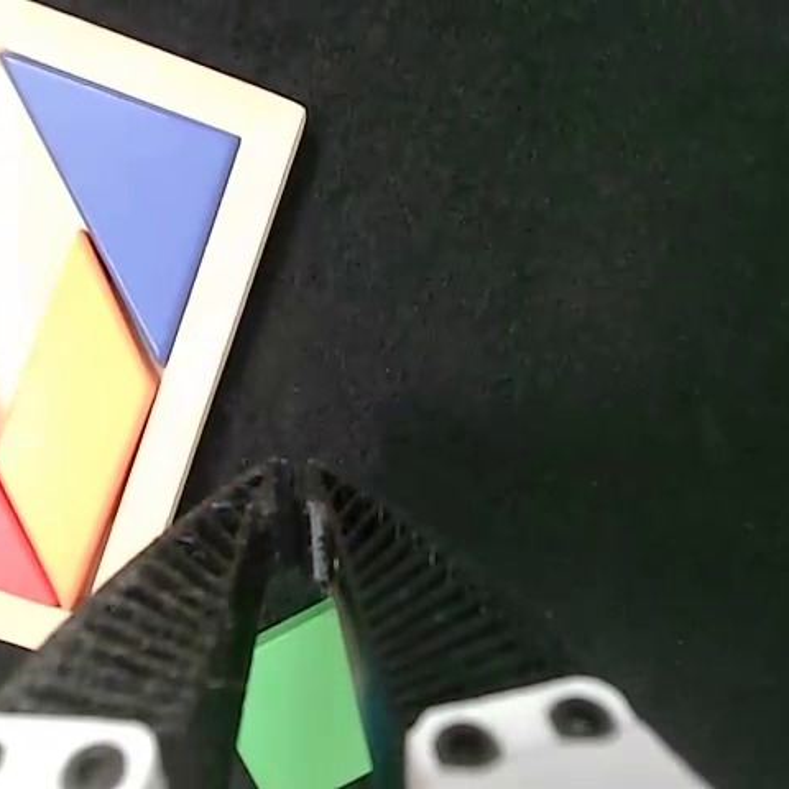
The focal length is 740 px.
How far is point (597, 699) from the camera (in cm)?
7.9
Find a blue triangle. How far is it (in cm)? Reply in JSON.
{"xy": [142, 168], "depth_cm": 14.9}
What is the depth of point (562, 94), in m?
0.160
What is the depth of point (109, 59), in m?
0.148
